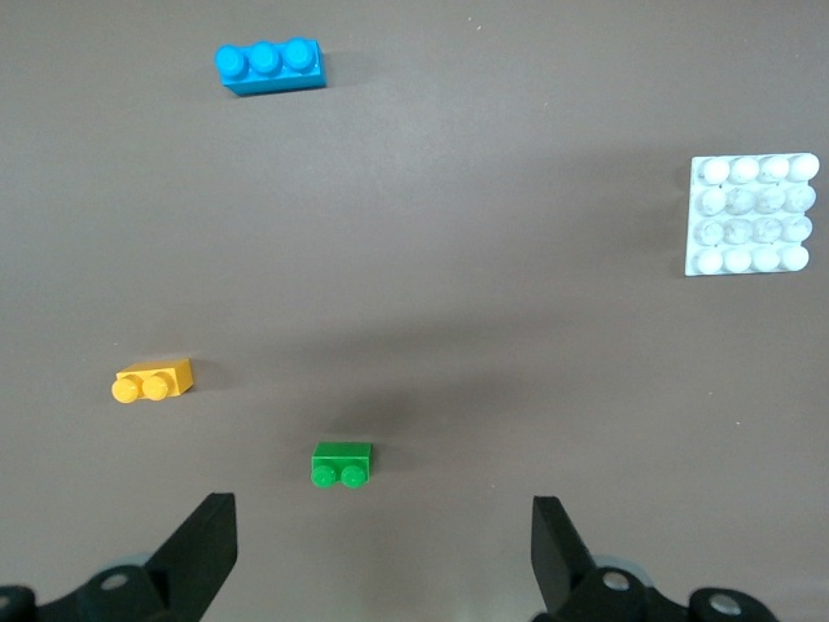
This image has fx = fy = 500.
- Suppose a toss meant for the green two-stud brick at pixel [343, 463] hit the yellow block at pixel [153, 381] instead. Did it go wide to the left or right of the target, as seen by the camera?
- Left.
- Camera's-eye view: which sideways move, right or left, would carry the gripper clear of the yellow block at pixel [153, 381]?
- Right.
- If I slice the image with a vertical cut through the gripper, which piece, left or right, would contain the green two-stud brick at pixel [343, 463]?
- Left.
